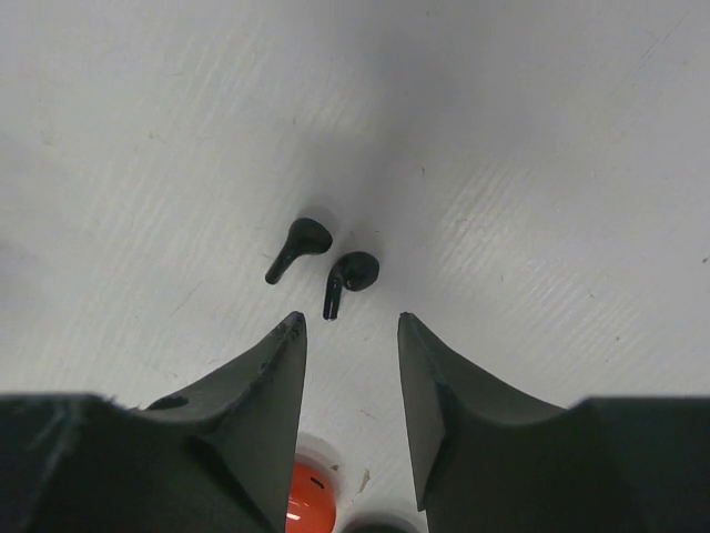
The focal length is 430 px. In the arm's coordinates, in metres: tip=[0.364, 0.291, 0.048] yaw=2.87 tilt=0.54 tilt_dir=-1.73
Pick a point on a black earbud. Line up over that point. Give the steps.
Black earbud: at (356, 271)
Going straight down, the gripper lands at: (357, 294)
Error right in the picture ≈ 0.000 m
Error up in the picture ≈ 0.010 m
Picture right, in the arm's axes = (cos(yaw), sin(yaw)) = (cos(2.87), sin(2.87)) = (-0.963, 0.268)
Picture up, in the arm's axes = (-sin(yaw), cos(yaw)) = (-0.268, -0.963)
Move = error right · picture right + error up · picture up = 0.000 · (-0.963, 0.268) + 0.010 · (-0.268, -0.963) = (-0.003, -0.010) m
Target = tip + move = (0.364, 0.291) + (-0.003, -0.010) = (0.361, 0.281) m
Length of the move = √((-0.003)² + (-0.010)²) = 0.010 m
Lined up to begin with (within 0.02 m)? 0.010 < 0.02, so yes
